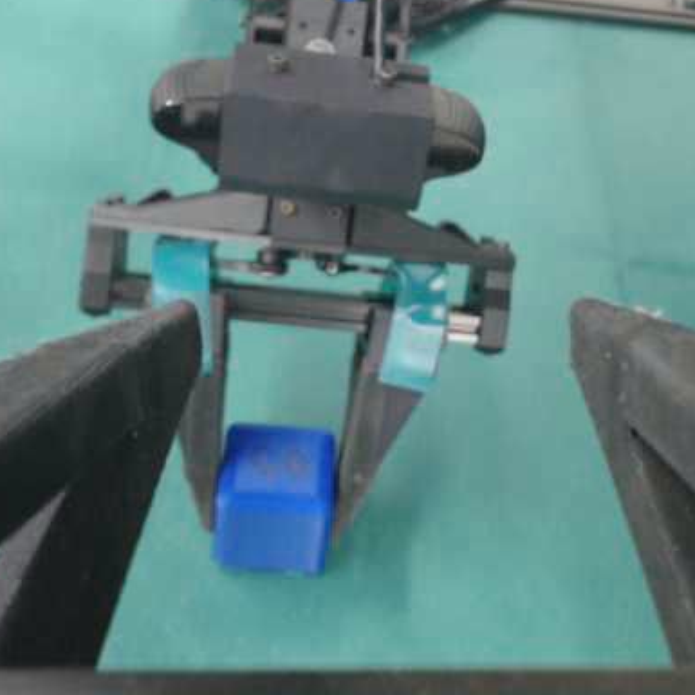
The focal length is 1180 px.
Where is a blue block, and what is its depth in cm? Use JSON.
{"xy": [277, 477], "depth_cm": 39.0}
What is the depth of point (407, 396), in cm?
37.3
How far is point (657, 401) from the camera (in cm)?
12.3
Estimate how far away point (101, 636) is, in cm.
12.4
